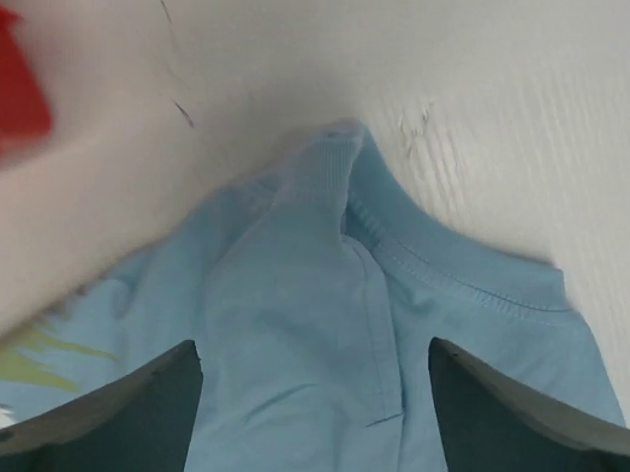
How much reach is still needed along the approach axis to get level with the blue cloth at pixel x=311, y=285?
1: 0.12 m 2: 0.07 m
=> 2
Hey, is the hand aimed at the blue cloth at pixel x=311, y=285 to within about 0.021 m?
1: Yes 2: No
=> 2
